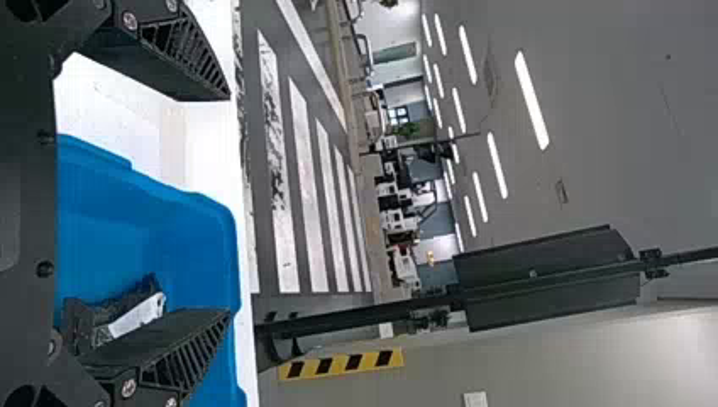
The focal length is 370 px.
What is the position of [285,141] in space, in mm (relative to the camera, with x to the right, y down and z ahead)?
(-725, -549, 3358)

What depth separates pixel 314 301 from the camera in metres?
3.33

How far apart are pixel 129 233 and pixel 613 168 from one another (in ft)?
11.69

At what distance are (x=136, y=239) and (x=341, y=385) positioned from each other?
2139mm

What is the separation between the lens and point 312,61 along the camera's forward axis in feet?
16.91

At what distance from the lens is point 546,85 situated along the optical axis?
158.63 inches

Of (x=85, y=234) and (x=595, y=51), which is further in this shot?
(x=595, y=51)

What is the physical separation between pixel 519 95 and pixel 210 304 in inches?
205.66

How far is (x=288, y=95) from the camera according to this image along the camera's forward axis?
12.174 ft

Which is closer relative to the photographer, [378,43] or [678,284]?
[678,284]

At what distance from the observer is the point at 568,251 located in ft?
5.15

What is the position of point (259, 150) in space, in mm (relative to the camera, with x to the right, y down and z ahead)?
(-777, -383, 2724)

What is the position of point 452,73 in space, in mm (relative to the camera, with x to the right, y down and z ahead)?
(1641, -2382, 6827)

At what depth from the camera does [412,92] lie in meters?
7.36

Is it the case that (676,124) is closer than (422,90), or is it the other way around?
(676,124)

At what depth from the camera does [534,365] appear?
2071 mm

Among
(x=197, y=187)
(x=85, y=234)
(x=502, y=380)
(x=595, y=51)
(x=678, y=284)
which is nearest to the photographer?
(x=85, y=234)

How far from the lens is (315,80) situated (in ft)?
16.95

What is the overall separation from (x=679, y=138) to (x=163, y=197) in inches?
115.68

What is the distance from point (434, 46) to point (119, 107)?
23.961ft

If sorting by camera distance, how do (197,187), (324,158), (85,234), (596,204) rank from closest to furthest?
(85,234), (197,187), (596,204), (324,158)

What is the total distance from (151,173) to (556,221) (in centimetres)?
480.3

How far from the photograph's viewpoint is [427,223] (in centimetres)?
796.2
